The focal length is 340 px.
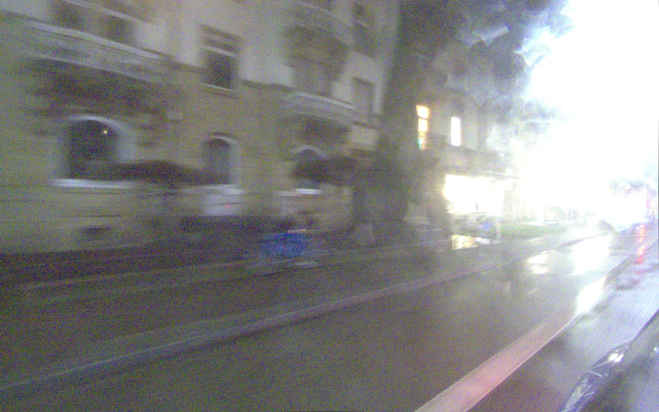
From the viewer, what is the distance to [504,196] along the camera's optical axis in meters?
27.1

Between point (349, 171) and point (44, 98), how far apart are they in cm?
851

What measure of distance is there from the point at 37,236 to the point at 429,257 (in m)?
10.2

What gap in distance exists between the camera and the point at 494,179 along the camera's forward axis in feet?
90.0

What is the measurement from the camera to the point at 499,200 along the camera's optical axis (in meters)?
27.2

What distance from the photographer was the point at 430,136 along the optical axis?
2080 cm

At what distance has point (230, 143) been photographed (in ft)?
43.7

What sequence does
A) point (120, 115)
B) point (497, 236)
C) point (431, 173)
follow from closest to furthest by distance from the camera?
point (120, 115) → point (497, 236) → point (431, 173)

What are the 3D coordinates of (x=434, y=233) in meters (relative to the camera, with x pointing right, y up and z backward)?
(3.27, -0.92, -10.16)

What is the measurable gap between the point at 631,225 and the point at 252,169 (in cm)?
3084

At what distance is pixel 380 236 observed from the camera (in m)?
10.8

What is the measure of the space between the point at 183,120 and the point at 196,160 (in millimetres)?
1332

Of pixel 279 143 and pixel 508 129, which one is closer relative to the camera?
pixel 279 143

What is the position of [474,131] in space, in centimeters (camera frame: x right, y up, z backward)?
(1052, 478, -2404)

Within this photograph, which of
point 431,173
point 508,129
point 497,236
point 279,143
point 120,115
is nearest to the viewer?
point 120,115

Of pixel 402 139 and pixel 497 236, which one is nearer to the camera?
pixel 402 139

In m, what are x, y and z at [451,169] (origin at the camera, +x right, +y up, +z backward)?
(8.21, 2.06, -22.15)

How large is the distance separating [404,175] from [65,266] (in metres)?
8.39

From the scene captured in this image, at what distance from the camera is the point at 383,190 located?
10.6 metres

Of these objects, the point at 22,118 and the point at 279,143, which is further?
the point at 279,143

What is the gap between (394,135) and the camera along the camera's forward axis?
10.5 metres

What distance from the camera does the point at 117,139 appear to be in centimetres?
1074

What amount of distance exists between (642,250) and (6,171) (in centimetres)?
1937
